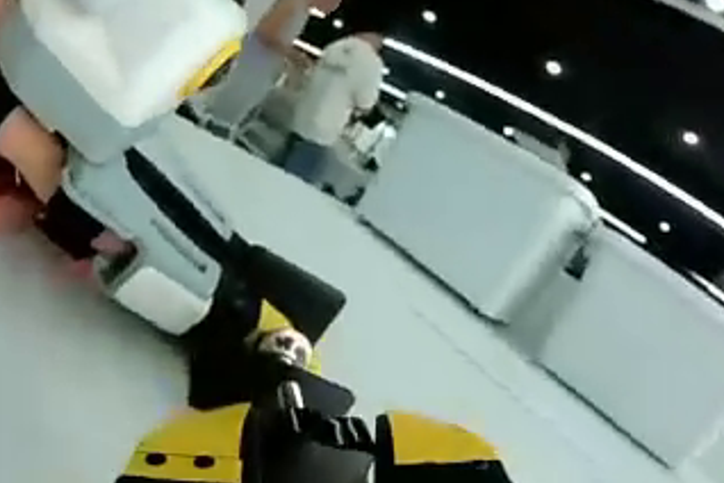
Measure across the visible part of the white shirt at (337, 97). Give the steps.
Actual size: about 71.1 cm
Opposite edges: (316, 141), (365, 43)
Size in the image = sqrt((365 - 316)^2 + (141 - 43)^2) = 110 px
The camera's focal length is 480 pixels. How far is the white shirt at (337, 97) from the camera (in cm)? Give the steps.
Depth = focal length * actual size / size in the image = 480 * 71.1 / 110 = 310.3 cm
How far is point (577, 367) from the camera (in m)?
0.653
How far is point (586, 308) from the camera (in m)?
0.664
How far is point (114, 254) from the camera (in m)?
0.155
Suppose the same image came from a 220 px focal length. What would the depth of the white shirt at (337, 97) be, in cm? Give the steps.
Depth = focal length * actual size / size in the image = 220 * 71.1 / 110 = 142.2 cm
